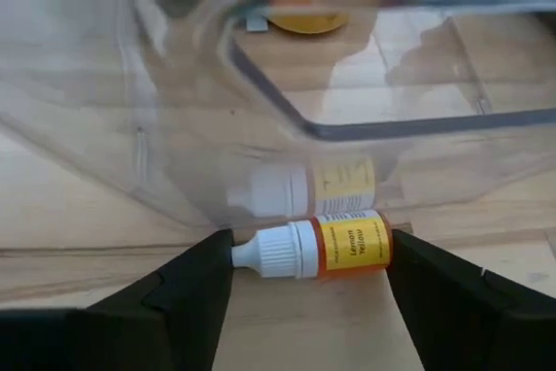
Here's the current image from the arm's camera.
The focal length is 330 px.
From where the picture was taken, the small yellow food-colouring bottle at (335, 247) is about 10cm away.
